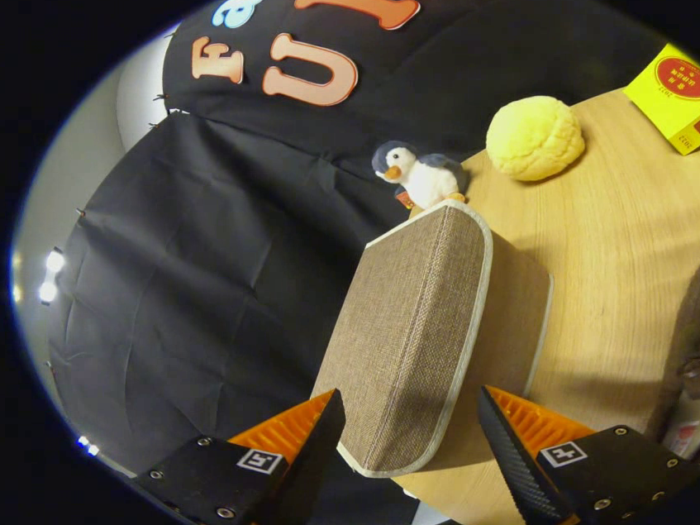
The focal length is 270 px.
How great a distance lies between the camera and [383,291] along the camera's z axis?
25.8 cm

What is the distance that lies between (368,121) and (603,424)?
37.41 inches

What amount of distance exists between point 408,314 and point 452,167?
0.44 metres

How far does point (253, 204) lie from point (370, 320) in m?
0.85

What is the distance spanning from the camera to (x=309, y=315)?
87.9 cm

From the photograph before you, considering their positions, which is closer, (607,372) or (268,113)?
(607,372)

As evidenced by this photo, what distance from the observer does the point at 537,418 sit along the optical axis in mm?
78

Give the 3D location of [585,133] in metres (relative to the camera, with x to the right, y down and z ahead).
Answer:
(0.351, -0.256, 0.260)

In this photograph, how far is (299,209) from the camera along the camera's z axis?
1016 millimetres

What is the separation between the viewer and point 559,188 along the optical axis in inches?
11.42

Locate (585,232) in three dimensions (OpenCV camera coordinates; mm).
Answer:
(268, -48, 227)

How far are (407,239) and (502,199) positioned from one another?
0.885 feet

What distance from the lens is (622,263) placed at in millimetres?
167

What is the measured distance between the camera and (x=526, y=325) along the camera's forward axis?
8.51 inches

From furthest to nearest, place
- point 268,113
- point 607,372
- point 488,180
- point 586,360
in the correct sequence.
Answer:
point 268,113 → point 488,180 → point 586,360 → point 607,372

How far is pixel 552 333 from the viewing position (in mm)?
218

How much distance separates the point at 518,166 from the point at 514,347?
0.28 meters

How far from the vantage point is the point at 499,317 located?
0.672 feet

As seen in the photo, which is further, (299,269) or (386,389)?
(299,269)

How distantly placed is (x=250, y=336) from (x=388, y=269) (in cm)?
69.4

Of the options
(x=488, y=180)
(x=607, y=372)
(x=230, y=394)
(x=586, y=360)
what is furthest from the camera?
(x=230, y=394)

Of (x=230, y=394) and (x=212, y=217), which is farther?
(x=212, y=217)

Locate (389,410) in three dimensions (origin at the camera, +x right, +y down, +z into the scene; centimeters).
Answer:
(2.2, 11.7, 16.0)
